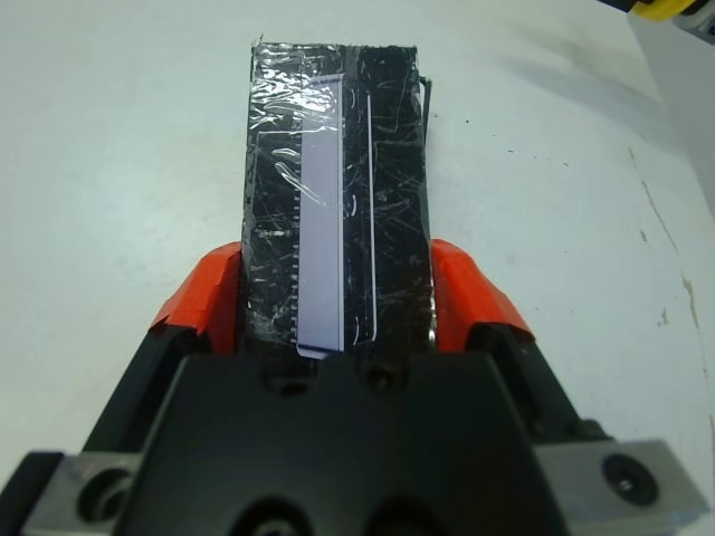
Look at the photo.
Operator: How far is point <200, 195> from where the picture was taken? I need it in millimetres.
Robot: 159 mm.
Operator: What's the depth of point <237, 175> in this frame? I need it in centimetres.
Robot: It's about 16.9 cm away.
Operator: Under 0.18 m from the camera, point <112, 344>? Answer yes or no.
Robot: Yes.
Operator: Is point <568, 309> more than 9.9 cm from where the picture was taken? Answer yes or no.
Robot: Yes.
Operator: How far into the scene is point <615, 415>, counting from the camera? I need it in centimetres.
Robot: Point <615, 415> sits about 15.0 cm away.
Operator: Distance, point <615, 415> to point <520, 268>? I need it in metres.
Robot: Close to 0.079 m.
